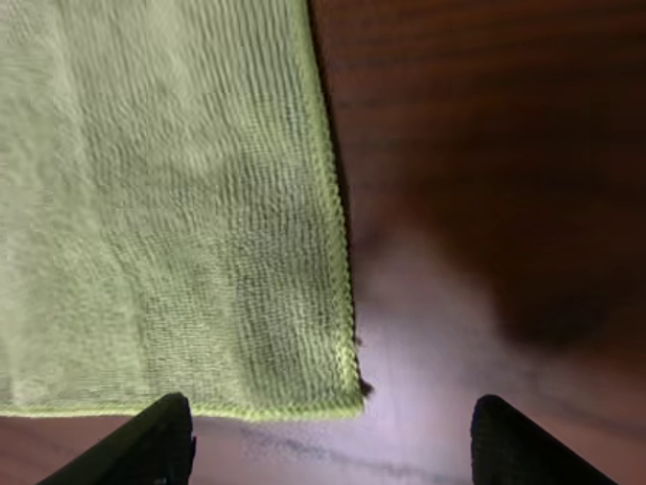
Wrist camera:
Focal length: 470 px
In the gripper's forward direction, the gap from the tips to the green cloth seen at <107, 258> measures 0.053 m.
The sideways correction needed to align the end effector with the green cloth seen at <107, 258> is 0.065 m left.
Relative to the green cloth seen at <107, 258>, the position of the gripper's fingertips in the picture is lower.
